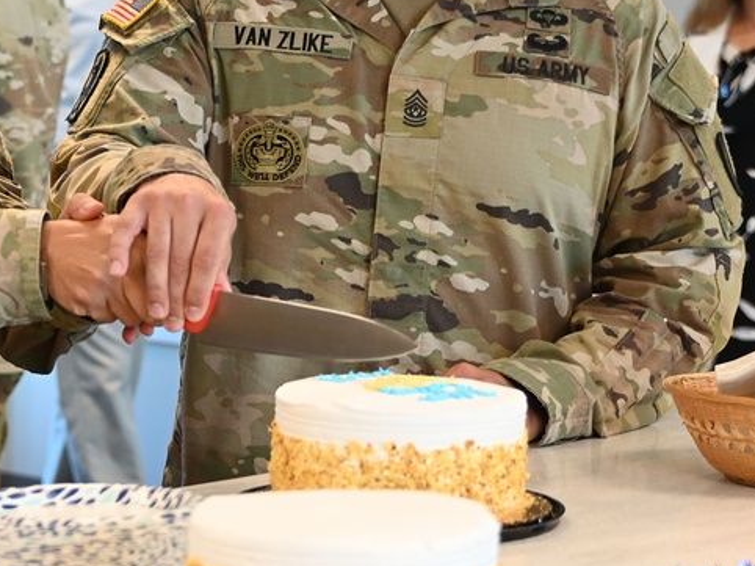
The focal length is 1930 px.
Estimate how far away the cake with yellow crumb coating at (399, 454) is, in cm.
163.5
